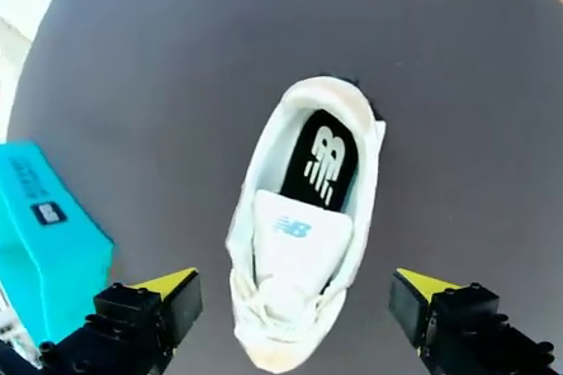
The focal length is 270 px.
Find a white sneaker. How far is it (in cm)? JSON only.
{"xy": [303, 216], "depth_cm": 16.8}
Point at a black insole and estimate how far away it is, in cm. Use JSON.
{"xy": [320, 172], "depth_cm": 21.8}
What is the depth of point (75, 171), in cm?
34.1
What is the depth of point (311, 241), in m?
0.169
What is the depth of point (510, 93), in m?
0.216
